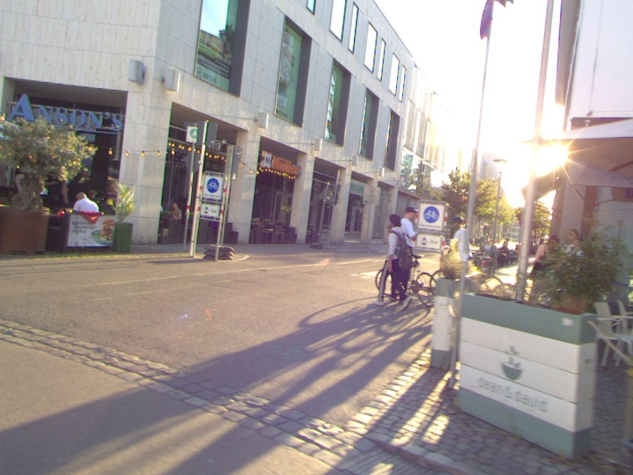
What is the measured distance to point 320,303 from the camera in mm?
9727

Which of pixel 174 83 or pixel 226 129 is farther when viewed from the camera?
pixel 226 129

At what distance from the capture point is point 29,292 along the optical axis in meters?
8.01

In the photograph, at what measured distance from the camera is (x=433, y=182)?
69.1 m

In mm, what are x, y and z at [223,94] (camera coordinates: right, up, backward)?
(-3155, 4749, -19296)

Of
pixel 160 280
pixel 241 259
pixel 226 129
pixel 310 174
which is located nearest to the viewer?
pixel 160 280

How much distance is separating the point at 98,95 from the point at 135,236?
4700 mm

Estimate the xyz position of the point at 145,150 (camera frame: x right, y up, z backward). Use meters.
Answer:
(-4.83, 2.41, -16.30)

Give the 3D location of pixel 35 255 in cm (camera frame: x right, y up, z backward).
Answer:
(-568, -36, -1193)

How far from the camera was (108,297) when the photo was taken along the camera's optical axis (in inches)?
327

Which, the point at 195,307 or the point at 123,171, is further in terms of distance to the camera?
the point at 123,171

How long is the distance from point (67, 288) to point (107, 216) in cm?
507

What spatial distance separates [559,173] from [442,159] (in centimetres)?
6170

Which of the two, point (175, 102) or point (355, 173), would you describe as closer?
point (175, 102)

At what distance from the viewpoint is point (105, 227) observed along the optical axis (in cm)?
1352

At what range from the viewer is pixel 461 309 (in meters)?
5.18

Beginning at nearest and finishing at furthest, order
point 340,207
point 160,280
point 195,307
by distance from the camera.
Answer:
point 195,307, point 160,280, point 340,207

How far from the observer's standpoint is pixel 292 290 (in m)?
10.8

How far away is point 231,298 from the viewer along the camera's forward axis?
29.6 ft

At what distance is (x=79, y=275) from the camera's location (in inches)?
392

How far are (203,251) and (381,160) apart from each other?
2184cm

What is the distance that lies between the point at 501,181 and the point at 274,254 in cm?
913

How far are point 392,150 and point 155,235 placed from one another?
85.1 ft
